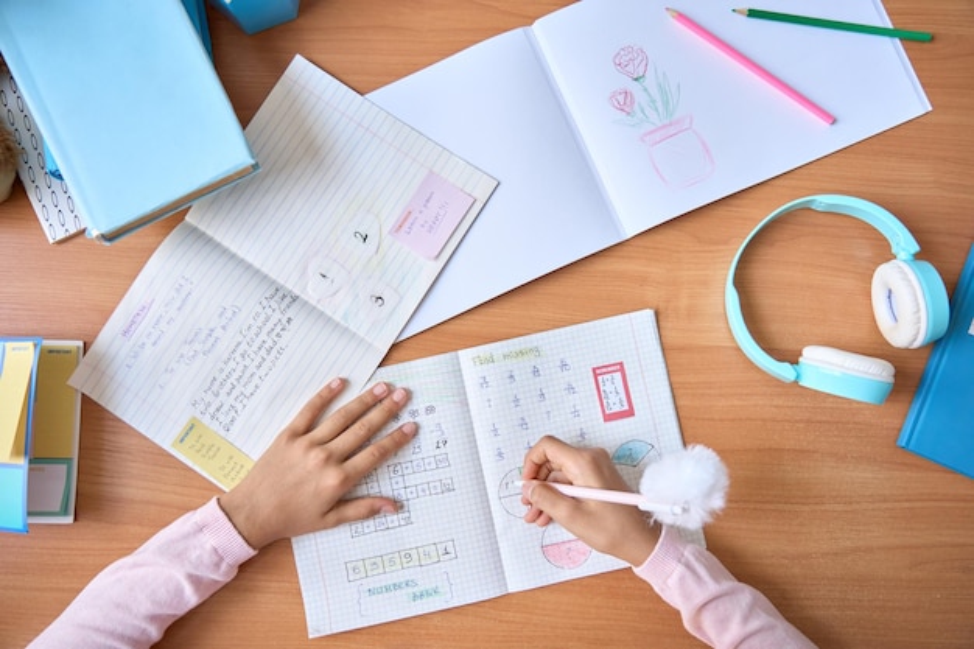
> Can you tell how far the headphone headband located at (817,204) is from the camera?
~94.2 centimetres.
> Find the depth of pixel (966,94).
~96.7 centimetres.
> I want to know how far the mint green headphones located at (892,308) is from the camera.
~92.8 centimetres.
> Report the depth value at the green pencil located at (836,25).
~95.9 centimetres.
> Tell me the distance from the viewpoint to the pink pencil located at (753,67).
~95.5 centimetres.
> Where along the depth axis is the yellow sticky note located at (56,400), counting from the camera?
~92.8 centimetres.
> What distance is pixel (960,287) from the camera at?
~94.3 centimetres.
